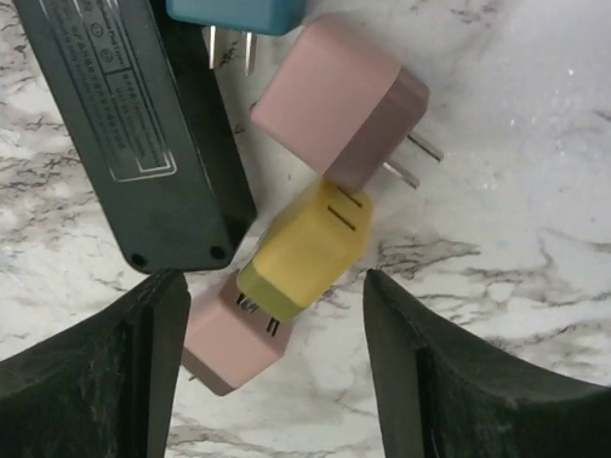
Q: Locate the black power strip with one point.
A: (126, 102)
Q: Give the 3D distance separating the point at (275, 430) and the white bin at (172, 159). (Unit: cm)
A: no white bin in this image
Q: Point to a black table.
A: black table not found
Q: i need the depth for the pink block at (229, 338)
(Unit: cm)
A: 22.7
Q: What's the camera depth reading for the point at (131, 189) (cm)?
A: 19.2
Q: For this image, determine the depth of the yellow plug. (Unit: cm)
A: 17.8
